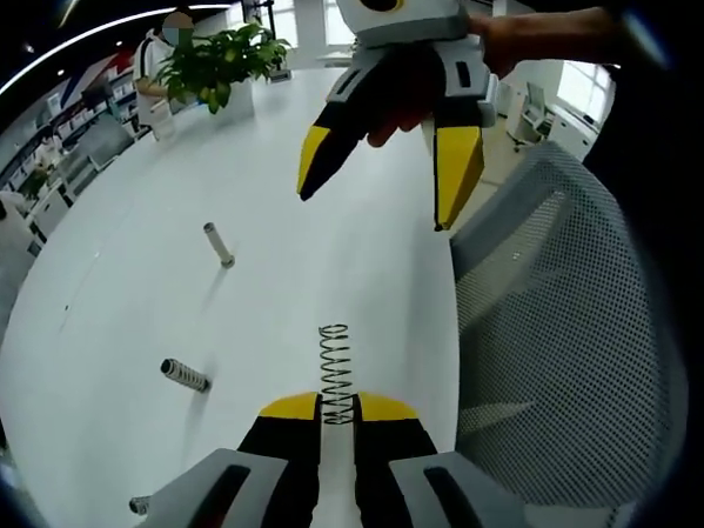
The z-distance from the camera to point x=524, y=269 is 205 mm.
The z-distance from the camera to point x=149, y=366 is 175 mm.
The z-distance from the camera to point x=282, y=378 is 181 mm.
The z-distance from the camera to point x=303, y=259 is 257 mm.
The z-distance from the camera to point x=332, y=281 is 240 mm.
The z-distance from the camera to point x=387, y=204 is 315 mm.
